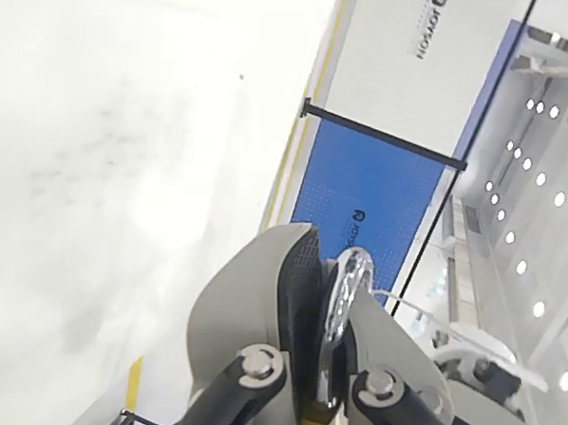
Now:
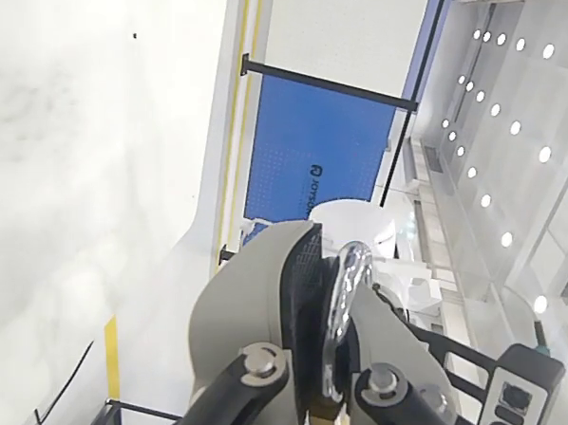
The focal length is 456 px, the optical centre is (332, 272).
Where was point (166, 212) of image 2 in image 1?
[230, 238]
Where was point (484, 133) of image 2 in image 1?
[527, 200]
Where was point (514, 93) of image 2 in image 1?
[561, 165]
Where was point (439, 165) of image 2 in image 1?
[478, 226]
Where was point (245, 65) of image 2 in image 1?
[306, 108]
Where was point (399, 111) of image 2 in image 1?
[447, 169]
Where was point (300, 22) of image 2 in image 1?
[364, 74]
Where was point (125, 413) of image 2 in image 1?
out of view
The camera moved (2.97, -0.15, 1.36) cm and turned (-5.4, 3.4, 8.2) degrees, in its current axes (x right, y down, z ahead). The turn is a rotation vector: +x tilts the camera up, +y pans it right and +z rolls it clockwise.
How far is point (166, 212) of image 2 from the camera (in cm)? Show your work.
In image 1: (230, 238)
Lens distortion: small
Without the rotation = (230, 238) rotated by (5.4, -3.4, -8.2) degrees = (193, 211)
Disparity in x = 193 - 166 = 27 px
Pixels from centre = 193 - 332 = -139 px
Depth = (focal length * move right - pixels from centre * move ahead) / disparity = (456 * 2.97 - (-139) * 1.36) / 27 = (1354.32 - (-189.04)) / 27 = 1543.36 / 27 = 57.2 cm
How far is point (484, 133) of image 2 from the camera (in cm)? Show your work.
In image 1: (527, 200)
Lens distortion: small
Without the rotation = (527, 200) rotated by (5.4, -3.4, -8.2) degrees = (485, 132)
Disparity in x = 485 - 484 = 1 px, too small to triangulate
Estimated depth ~ 1143.4 cm
